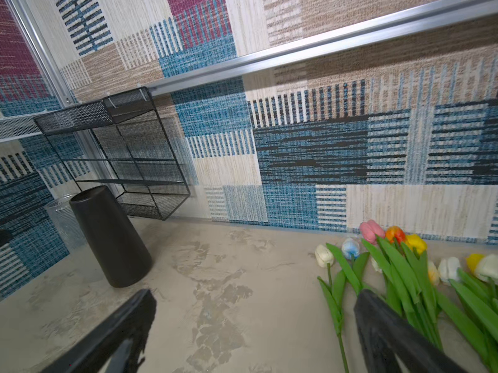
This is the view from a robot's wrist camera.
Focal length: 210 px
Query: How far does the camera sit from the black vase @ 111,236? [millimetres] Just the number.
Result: 448
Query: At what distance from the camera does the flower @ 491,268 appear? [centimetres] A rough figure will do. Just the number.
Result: 30
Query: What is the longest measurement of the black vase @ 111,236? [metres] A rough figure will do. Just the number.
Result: 0.22
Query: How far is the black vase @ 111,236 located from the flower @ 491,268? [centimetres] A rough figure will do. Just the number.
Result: 66
